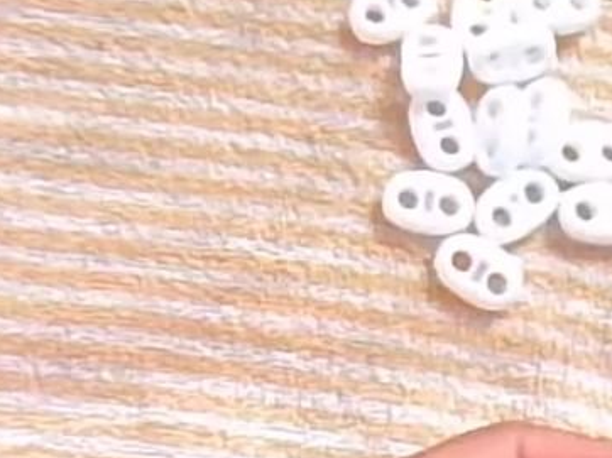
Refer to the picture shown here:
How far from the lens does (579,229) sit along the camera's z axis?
0.279 meters

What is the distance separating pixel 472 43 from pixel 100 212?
0.333 feet

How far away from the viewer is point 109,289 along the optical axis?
0.911ft

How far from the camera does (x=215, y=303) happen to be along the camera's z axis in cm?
27.8

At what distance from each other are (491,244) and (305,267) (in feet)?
0.151

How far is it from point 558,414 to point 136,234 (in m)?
0.112

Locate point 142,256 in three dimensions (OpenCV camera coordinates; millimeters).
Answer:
(-40, 7, 280)

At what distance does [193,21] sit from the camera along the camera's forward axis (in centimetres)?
29.1

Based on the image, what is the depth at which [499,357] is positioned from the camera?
27.5 centimetres

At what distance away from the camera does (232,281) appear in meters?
0.279

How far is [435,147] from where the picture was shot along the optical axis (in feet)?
0.923

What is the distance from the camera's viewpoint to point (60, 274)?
0.279 m

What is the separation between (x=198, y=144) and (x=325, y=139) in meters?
0.032

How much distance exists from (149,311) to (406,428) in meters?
0.068

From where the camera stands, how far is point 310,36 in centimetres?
29.1

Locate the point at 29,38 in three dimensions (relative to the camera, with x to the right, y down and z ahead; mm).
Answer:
(-69, -48, 290)

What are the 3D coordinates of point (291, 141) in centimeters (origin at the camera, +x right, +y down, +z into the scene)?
(-0.4, -2.2, 28.6)

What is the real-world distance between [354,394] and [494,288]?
0.141 ft
